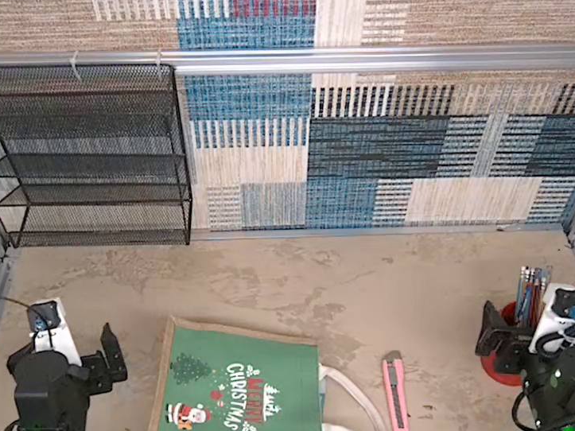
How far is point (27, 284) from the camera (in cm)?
117.0
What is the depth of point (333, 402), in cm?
99.6
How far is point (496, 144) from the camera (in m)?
1.122
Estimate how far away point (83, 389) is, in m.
0.748
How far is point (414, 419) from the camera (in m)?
0.970
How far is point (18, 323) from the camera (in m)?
1.110
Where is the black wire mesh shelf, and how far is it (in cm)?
(44, 152), 113.0 cm
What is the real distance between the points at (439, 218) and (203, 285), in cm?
51.4
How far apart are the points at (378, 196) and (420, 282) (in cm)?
19.2
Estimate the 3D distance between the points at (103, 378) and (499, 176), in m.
0.851
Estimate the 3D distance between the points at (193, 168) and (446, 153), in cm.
48.0
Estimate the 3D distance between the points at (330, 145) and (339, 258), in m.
0.220
